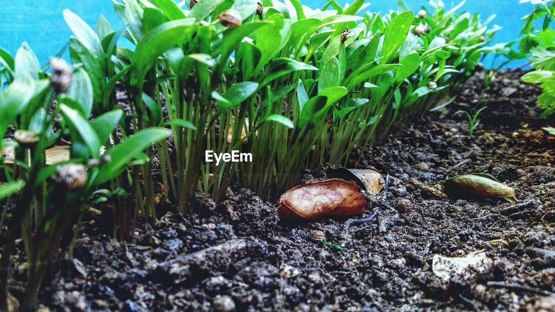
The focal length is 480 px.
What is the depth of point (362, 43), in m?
0.143
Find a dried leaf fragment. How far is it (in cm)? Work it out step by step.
Location: (322, 199)
Opposite edges: (281, 204), (362, 195)
Size in pixels = sqrt((362 - 281)^2 + (204 - 195)^2) = 81 px
Physical size ≈ 2.4 cm
Depth = focal length * physical size / size in pixels = 480 * 2.4 / 81 = 14.2 cm
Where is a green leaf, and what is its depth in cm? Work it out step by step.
Location: (129, 151)
Opposite edges: (95, 180), (162, 128)
Size in pixels = sqrt((162 - 95)^2 + (180 - 128)^2) = 85 px
Physical size ≈ 1.7 cm
Depth = focal length * physical size / size in pixels = 480 * 1.7 / 85 = 9.6 cm
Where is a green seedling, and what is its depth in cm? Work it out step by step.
Location: (471, 118)
Opposite edges: (465, 110), (473, 132)
Size in pixels = sqrt((473 - 465)^2 + (132 - 110)^2) = 23 px
Physical size ≈ 1.1 cm
Depth = focal length * physical size / size in pixels = 480 * 1.1 / 23 = 23.0 cm
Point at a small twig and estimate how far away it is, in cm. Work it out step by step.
Location: (358, 221)
Opposite edges: (344, 225), (377, 213)
Size in pixels = sqrt((377 - 344)^2 + (225 - 213)^2) = 35 px
Physical size ≈ 1.0 cm
Depth = focal length * physical size / size in pixels = 480 * 1.0 / 35 = 13.7 cm
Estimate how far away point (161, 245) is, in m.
0.116
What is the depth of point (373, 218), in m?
0.142
